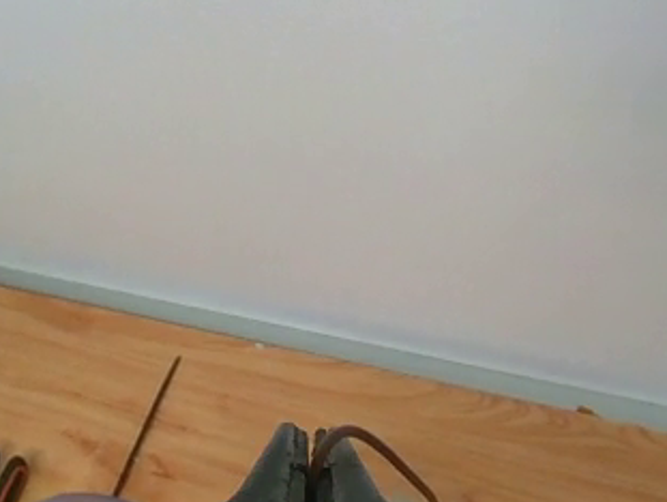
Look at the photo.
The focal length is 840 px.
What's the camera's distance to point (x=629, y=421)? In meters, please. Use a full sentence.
The z-distance from the camera to point (x=629, y=421) is 0.584 meters.
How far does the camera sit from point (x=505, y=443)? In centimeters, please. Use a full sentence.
Measured from the camera, point (x=505, y=443) is 59.9 centimeters away.
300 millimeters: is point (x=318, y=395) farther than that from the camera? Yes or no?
yes
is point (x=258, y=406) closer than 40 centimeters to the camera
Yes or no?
no
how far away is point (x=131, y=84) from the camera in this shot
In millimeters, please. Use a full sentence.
Point (x=131, y=84) has a depth from the camera of 564 millimeters.
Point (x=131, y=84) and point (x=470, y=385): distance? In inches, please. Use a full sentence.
The vector from point (x=131, y=84) to point (x=470, y=385) has a length of 13.0 inches.
